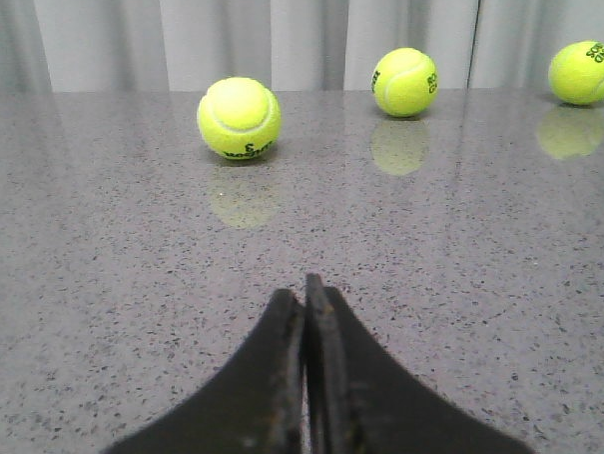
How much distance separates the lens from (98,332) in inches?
8.72

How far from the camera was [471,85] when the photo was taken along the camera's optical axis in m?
0.62

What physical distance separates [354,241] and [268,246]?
0.05 meters

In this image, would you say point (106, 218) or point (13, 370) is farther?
point (106, 218)

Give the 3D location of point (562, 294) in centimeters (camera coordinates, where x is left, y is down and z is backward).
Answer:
(-12.5, 3.2, -23.8)

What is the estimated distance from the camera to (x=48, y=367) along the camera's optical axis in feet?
0.67

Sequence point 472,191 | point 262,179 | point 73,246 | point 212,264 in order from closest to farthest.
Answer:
point 212,264, point 73,246, point 472,191, point 262,179

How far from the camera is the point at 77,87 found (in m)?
0.63

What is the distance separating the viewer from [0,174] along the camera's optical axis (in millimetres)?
388

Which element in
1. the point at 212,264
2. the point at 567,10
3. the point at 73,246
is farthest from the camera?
the point at 567,10

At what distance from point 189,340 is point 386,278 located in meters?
0.10

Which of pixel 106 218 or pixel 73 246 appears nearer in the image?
pixel 73 246

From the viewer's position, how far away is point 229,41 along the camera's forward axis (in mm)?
614

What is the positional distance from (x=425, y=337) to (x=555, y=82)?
1.406ft

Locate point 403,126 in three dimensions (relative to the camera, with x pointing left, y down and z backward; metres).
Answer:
(-0.100, -0.099, -0.478)

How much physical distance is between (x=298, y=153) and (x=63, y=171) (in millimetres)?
189

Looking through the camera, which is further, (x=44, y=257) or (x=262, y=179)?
(x=262, y=179)

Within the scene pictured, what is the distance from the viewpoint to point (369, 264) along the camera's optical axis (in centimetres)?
26.3

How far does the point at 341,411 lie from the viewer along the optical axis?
73mm

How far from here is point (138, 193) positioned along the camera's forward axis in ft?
1.15

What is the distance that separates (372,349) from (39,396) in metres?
0.16

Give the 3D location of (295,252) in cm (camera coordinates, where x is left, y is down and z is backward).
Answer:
(0.4, 1.4, -27.6)

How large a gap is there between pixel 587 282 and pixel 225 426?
23.6 centimetres
